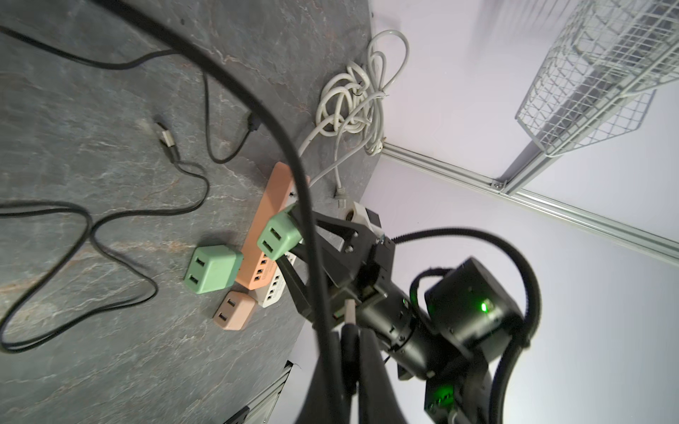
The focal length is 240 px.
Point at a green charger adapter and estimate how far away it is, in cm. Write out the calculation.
Location: (278, 237)
Edges: (271, 218), (293, 247)
Span in pixels = √((293 − 271)² + (247 − 218)²) = 36 px
Actual span ≈ 3.0 cm
Distance from the camera = focal length × actual span / span in pixels = 240 × 3.0 / 36 = 20.0 cm
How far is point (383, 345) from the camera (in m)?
0.205
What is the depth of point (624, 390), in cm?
58.7
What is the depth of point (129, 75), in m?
0.151
